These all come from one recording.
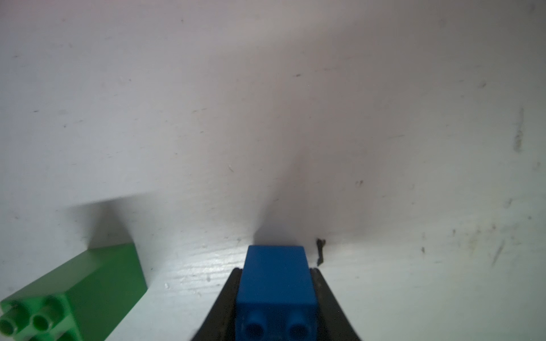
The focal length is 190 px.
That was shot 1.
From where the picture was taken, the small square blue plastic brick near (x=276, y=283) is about 7.8 cm away.
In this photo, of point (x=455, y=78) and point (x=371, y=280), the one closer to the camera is point (x=455, y=78).
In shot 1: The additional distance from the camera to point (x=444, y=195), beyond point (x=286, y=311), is 3.7 cm.
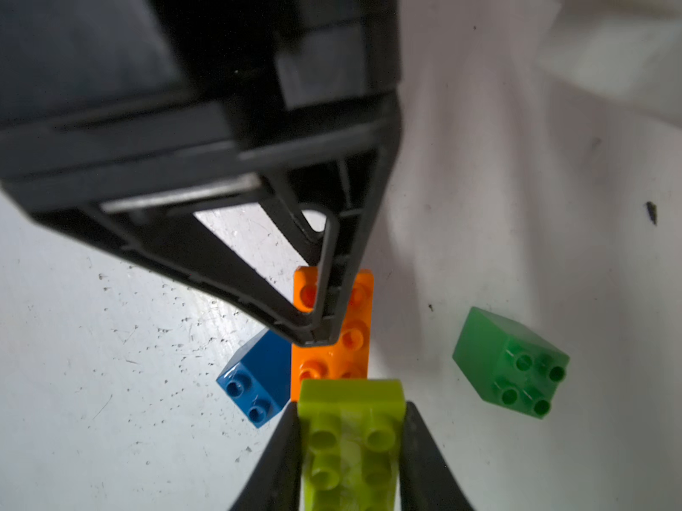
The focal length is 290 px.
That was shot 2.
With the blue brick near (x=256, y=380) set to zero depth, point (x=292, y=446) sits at -6.0 cm.
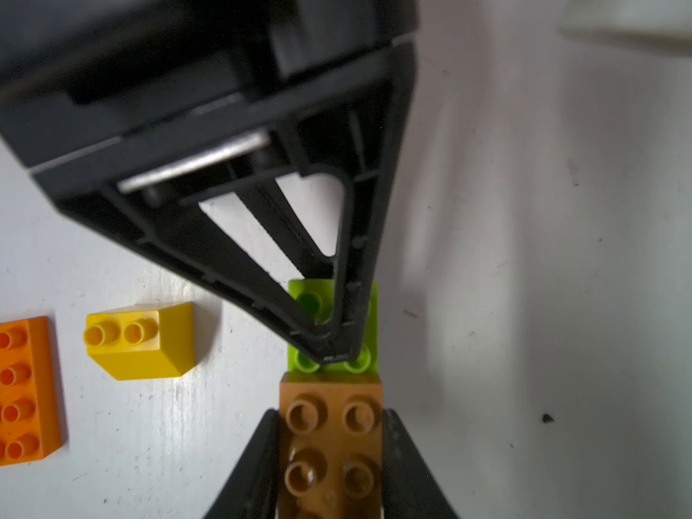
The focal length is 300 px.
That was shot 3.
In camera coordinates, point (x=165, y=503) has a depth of 14.2 cm.
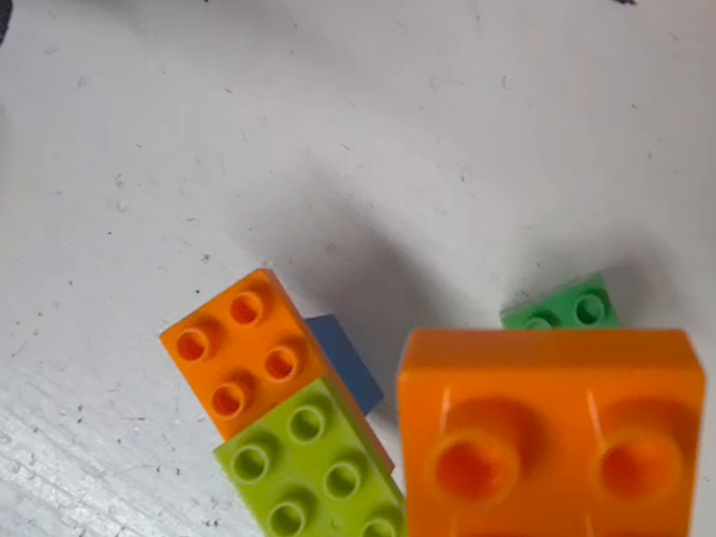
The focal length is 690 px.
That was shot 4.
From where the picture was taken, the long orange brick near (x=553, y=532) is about 7.3 cm away.
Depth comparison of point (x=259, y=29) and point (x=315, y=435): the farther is point (x=259, y=29).
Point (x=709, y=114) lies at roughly 21.9 cm from the camera.
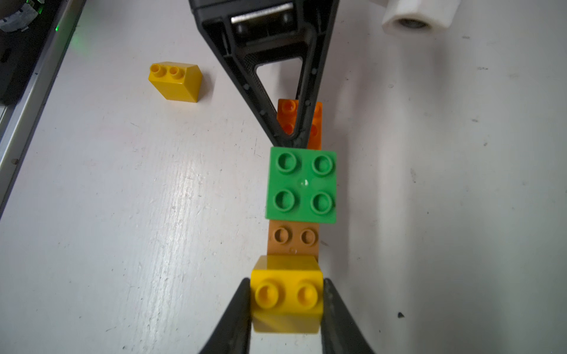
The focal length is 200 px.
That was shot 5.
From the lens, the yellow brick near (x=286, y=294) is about 8.4 cm away.
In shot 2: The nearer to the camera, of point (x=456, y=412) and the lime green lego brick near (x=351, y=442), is the lime green lego brick near (x=351, y=442).
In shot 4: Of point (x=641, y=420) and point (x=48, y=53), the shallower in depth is point (x=641, y=420).
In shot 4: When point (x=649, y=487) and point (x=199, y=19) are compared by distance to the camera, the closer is point (x=649, y=487).
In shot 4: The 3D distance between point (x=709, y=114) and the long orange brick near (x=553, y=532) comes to 19.4 cm.
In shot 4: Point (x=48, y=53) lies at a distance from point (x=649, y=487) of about 24.4 cm.
